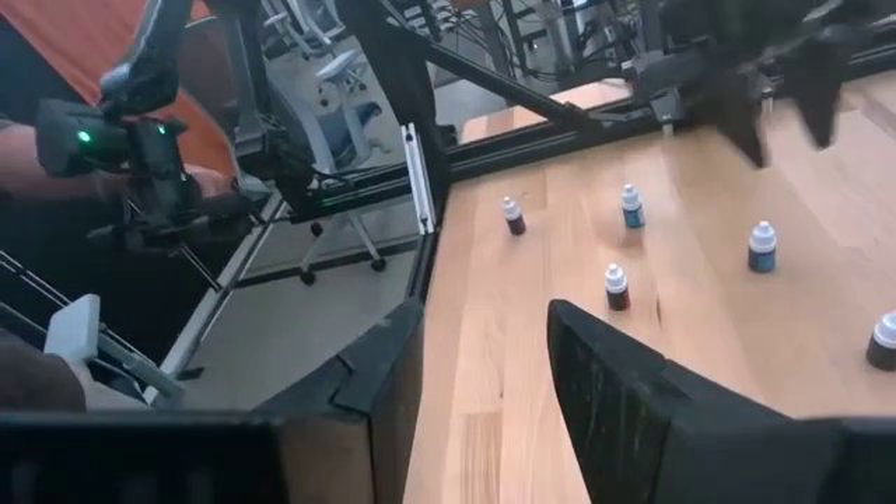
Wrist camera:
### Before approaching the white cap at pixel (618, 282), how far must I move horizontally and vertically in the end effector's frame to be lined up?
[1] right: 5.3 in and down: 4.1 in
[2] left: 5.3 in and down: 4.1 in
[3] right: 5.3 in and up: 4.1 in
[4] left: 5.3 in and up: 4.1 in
1

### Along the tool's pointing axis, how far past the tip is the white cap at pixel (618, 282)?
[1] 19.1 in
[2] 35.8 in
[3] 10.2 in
3

